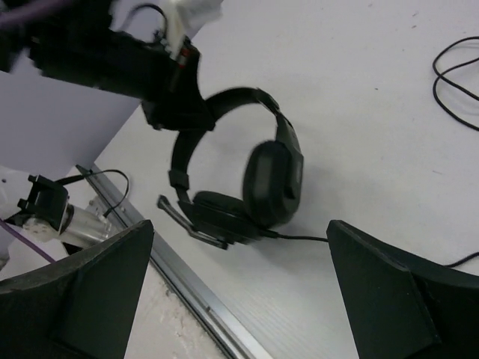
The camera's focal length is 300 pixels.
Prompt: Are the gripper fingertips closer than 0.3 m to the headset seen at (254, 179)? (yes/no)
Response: Yes

